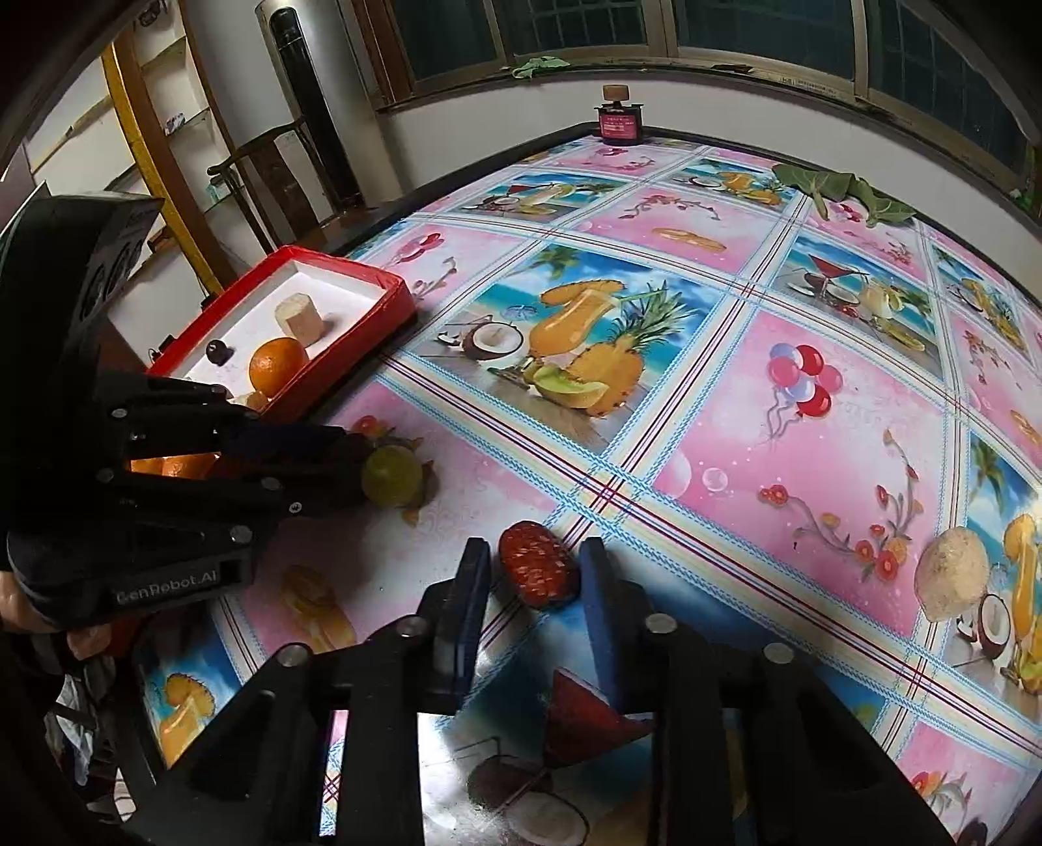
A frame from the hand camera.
Question: If the photo were read like a map with north at the top, which of the red date or the small pink bottle located at column 619, row 123 would be further north?
Answer: the small pink bottle

Question: Rebuilding this photo as paper cutout layers, should the small pink bottle located at column 619, row 123 be placed behind the red date?
Answer: yes

Question: If someone said the small pink bottle located at column 619, row 123 is nearer the camera than the red date, would they be wrong or right?
Answer: wrong

